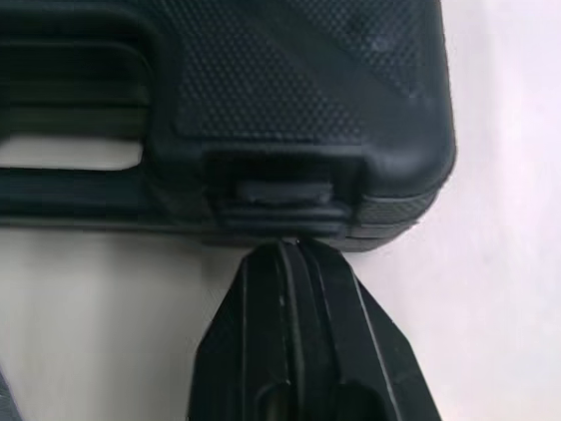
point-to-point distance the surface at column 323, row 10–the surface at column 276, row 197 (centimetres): 4.0
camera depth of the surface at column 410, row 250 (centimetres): 13.0
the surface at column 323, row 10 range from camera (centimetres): 8.2
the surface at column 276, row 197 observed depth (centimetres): 7.9
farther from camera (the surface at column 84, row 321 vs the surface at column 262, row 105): surface at column 84, row 321
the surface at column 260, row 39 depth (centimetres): 7.9
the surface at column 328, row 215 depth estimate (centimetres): 8.4
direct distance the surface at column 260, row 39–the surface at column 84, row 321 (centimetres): 10.3
